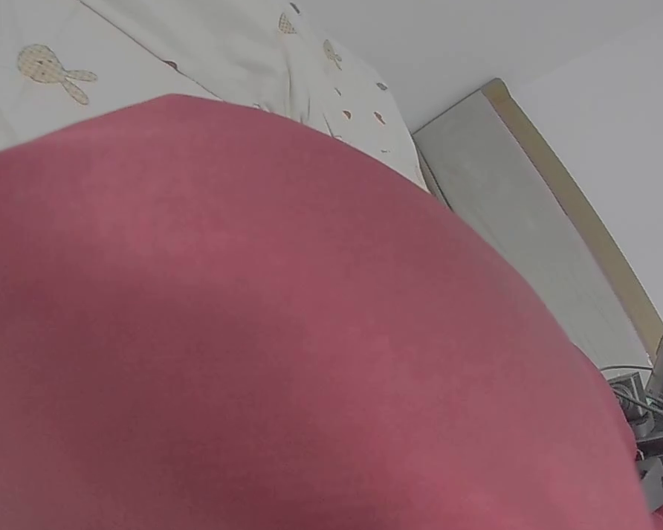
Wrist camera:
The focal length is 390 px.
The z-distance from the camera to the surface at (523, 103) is 132.1 centimetres.
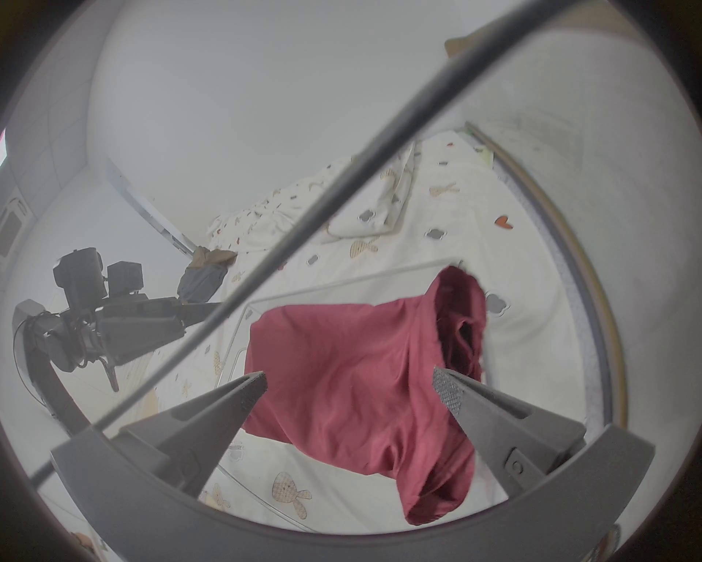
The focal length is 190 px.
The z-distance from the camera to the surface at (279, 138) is 86.1 centimetres.
